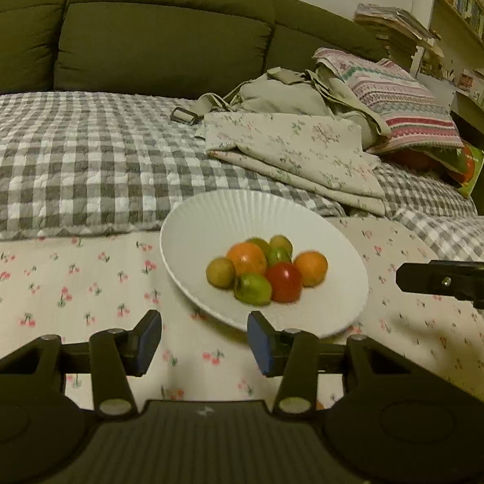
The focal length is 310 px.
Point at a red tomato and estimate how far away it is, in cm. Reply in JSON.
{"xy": [284, 282], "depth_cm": 26.4}
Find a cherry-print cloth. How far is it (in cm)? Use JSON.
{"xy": [3, 298], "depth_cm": 23.4}
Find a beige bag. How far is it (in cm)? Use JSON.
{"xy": [282, 93], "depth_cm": 60.2}
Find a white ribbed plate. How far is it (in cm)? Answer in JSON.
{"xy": [229, 215], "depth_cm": 35.1}
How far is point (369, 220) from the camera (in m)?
0.405
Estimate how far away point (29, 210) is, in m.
0.287
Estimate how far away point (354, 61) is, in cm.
57.7
